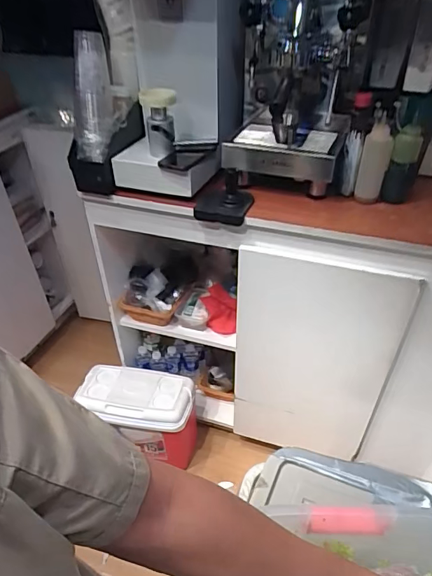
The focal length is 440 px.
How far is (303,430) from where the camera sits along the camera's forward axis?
4.487 feet

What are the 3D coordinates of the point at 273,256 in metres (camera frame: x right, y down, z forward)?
(0.147, -0.060, 1.173)

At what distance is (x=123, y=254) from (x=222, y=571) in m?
1.377

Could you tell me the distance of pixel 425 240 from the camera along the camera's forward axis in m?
1.031

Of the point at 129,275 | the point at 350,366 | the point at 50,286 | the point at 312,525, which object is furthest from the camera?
the point at 50,286

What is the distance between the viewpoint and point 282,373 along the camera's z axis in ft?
4.434

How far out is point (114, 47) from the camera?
4.390ft

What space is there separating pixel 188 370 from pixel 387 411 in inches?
30.91

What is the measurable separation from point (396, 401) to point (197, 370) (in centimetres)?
78.0

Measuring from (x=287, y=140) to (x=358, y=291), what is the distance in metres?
0.391

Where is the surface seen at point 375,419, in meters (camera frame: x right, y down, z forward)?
(0.480, 0.394, 1.236)

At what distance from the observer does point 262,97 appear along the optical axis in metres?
1.310

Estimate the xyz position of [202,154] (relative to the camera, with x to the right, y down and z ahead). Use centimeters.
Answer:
(-3.0, -29.8, 121.9)

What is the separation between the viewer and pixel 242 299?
1.311m

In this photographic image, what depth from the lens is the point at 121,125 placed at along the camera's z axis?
4.031ft

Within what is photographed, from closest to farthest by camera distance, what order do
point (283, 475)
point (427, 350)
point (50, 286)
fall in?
point (283, 475) < point (427, 350) < point (50, 286)

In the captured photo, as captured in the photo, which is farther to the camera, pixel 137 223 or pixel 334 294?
pixel 137 223

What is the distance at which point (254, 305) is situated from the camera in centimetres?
129.7

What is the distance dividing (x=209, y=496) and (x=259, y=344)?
1064 mm

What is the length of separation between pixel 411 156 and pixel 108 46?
31.73 inches

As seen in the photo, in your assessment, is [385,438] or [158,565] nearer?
[158,565]

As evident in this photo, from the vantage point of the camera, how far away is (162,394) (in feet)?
4.732

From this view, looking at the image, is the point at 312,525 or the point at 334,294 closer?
the point at 312,525
